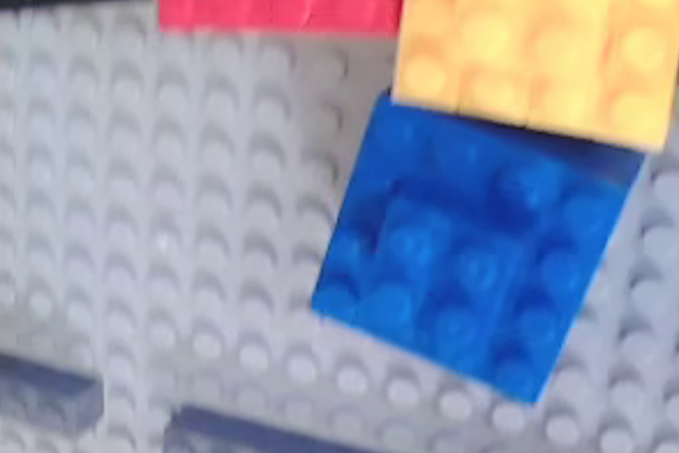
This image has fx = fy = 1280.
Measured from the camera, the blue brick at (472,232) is 143 millimeters away.
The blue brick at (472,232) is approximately 31 millimeters in width.
